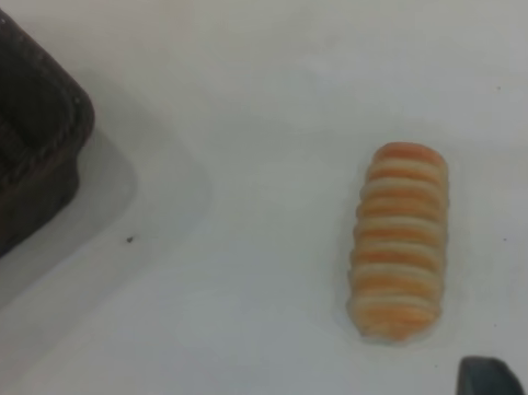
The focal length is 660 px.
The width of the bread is 2.4 inches.
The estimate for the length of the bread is 5.7 inches.
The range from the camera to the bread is 17.3 inches.
